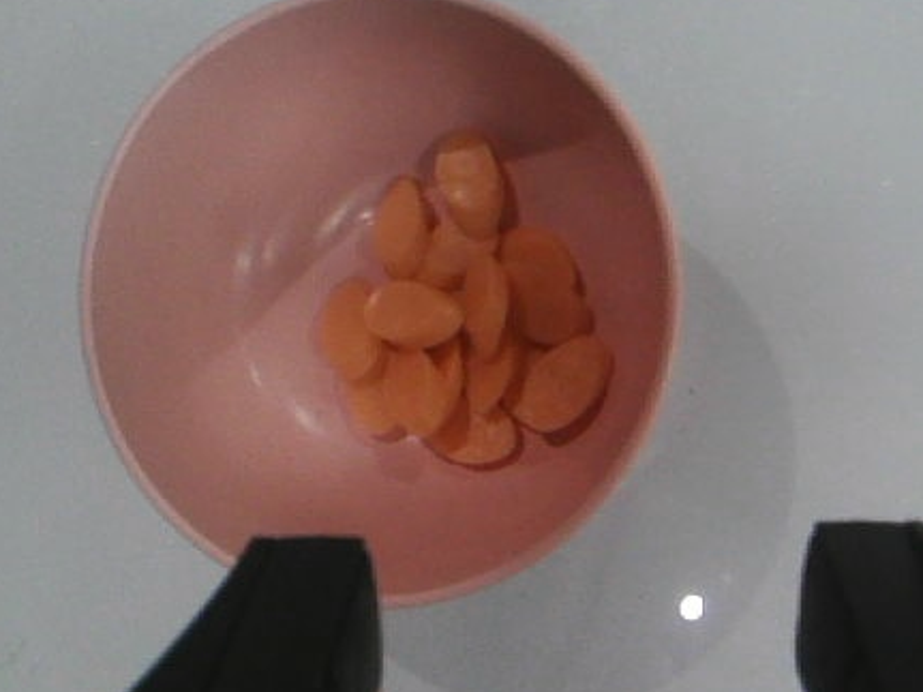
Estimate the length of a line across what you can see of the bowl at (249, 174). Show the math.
True size ~ 13.8 cm
Edges: (95, 213), (667, 361)
Apparent size = sqrt((667 - 95)**2 + (361 - 213)**2) = 591 px
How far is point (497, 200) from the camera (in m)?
0.28
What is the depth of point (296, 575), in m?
0.10
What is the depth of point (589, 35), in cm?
28.9
